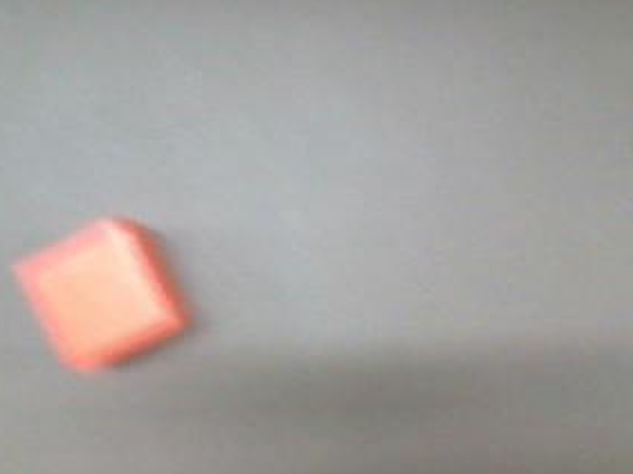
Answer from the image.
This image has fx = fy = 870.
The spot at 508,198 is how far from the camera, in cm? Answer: 41.6cm.
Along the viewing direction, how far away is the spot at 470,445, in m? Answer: 0.415m.
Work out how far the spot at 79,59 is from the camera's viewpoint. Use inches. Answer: 16.3in.
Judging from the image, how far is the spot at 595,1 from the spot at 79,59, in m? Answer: 0.240m.
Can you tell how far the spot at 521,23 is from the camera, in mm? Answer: 417mm.
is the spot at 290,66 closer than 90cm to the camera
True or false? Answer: True.
